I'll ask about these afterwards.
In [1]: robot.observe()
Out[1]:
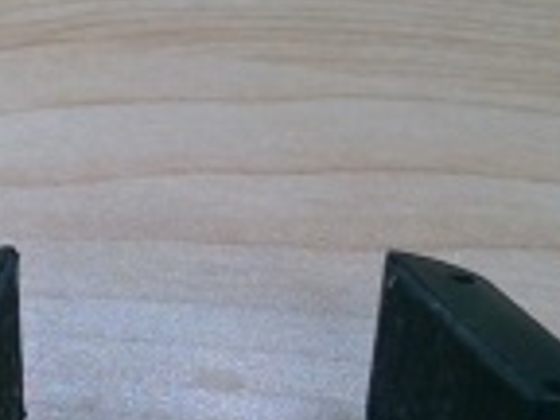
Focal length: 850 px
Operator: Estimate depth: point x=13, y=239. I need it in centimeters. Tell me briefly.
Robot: 12.9 centimetres from the camera.
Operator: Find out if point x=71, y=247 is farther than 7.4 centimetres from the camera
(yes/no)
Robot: Yes.
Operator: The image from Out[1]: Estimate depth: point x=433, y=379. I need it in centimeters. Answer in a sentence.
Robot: The camera is 8.7 centimetres from point x=433, y=379.
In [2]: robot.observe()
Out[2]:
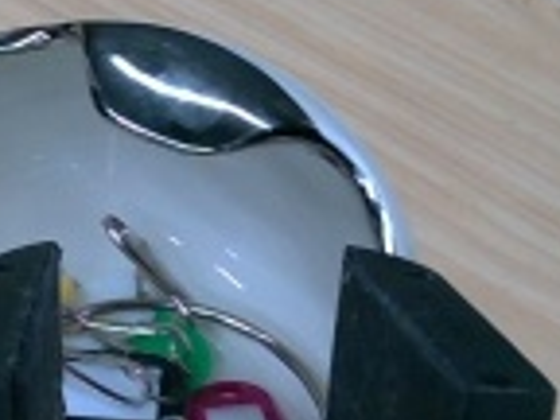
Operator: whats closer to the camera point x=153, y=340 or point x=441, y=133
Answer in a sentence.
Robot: That would be point x=153, y=340.
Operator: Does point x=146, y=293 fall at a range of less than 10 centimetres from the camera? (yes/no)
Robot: No.
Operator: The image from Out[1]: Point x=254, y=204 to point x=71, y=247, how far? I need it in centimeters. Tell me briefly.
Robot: Around 3.0 centimetres.
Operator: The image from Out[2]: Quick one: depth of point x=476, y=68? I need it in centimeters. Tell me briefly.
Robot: Roughly 33.8 centimetres from the viewpoint.
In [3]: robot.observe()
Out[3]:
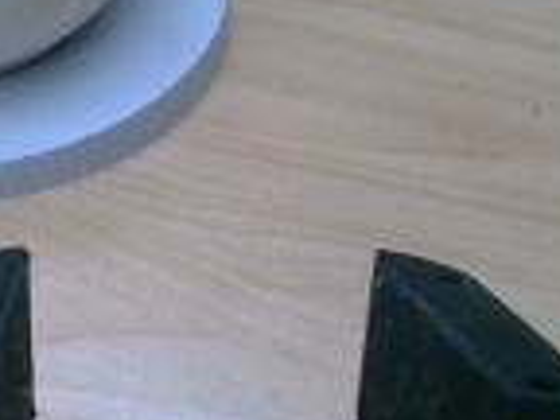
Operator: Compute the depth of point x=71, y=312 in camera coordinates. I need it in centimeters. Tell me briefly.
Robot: 23.0 centimetres from the camera.
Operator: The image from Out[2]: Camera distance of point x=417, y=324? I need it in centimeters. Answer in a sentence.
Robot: It's roughly 8.9 centimetres from the lens.
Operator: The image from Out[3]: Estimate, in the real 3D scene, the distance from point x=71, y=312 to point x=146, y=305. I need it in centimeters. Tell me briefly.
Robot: Straight line: 2.1 centimetres.
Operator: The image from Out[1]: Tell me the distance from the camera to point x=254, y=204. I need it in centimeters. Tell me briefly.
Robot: Roughly 13.8 centimetres.
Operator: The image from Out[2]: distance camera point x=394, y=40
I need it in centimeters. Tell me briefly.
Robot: About 34.3 centimetres.
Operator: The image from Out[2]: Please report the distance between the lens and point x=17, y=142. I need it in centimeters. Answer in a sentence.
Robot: I'd say 20.4 centimetres.
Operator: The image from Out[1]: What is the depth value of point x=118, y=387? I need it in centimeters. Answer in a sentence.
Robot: The depth is 11.7 centimetres.
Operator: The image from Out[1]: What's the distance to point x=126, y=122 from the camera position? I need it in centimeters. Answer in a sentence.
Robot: It's about 14.5 centimetres away.
